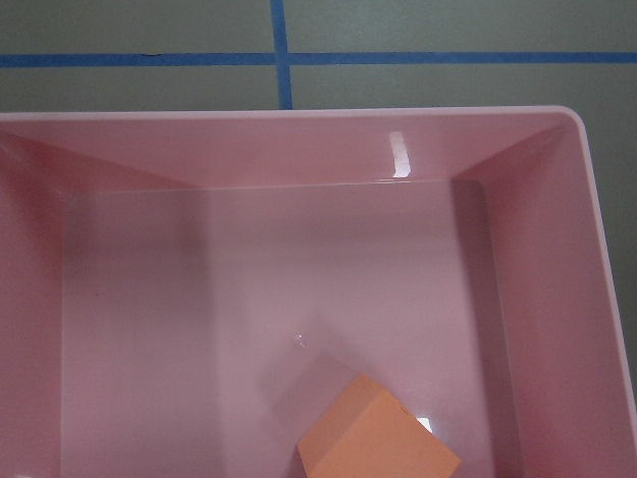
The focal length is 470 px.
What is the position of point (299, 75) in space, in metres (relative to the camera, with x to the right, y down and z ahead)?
(-0.015, -0.125, 0.364)

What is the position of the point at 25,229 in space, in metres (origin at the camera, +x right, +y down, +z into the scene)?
(-0.168, -0.005, 0.271)

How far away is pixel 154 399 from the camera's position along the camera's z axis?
30.4 centimetres

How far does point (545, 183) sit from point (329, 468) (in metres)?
0.213

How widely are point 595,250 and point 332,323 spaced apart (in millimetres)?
167

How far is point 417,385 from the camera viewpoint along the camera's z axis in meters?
0.329

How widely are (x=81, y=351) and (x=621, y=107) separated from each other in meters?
0.458

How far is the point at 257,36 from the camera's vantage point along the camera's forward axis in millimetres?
365

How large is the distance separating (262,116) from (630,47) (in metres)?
0.359

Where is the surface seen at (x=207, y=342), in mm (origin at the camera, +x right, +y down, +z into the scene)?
(-74, 69, 315)

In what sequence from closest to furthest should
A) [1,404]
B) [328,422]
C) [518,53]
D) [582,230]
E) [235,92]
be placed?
[1,404] → [582,230] → [328,422] → [235,92] → [518,53]

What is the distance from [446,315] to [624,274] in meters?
0.153

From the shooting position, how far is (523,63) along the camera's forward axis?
394mm

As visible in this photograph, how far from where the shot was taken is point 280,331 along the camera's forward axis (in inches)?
12.71

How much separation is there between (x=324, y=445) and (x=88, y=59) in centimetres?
31.0

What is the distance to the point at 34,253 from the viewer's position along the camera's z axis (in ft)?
0.914

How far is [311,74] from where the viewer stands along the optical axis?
0.366 metres

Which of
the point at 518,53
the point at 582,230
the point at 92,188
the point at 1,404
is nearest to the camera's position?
the point at 1,404

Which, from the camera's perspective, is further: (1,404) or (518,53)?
(518,53)

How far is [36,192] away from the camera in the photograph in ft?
0.935

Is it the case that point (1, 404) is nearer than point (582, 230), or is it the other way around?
point (1, 404)

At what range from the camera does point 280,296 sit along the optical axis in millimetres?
328

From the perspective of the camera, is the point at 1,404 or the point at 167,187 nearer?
the point at 1,404
